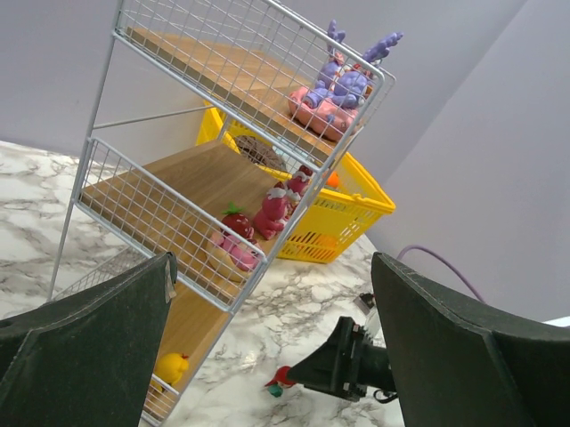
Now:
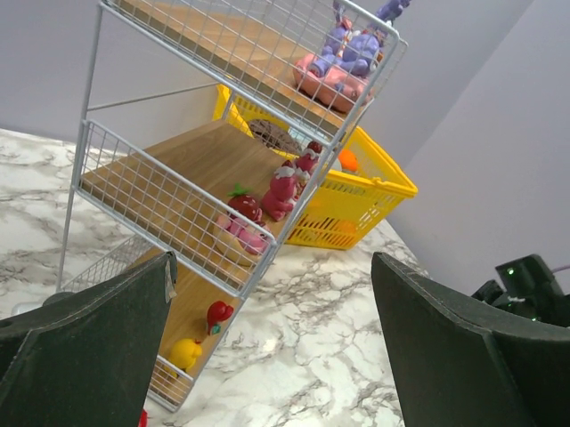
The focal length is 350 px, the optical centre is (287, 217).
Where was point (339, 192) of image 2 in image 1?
[321, 208]
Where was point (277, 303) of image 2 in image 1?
[259, 315]
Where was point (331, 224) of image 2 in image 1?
[313, 238]
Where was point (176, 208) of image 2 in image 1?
[172, 224]
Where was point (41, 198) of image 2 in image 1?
[25, 208]
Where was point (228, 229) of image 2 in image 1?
[221, 245]
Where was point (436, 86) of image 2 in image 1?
[413, 109]
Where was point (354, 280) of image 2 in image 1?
[334, 293]
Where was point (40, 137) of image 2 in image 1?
[24, 145]
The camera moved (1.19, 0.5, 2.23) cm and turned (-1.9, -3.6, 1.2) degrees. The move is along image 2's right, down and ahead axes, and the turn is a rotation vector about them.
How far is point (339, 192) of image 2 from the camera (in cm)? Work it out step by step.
Match in image 1: (321, 208)
Lens distortion: small
Without the rotation = (321, 208) rotated by (1.9, 3.6, -1.2) degrees = (343, 195)
Disparity in x = 343 - 339 = 4 px, too small to triangulate
Estimated depth ≈ 73.4 cm
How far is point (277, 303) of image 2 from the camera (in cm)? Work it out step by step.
Match in image 1: (259, 315)
Lens distortion: small
Without the rotation = (259, 315) rotated by (1.9, 3.6, -1.2) degrees = (283, 303)
Disparity in x = 283 - 277 = 6 px, too small to triangulate
Estimated depth ≈ 67.4 cm
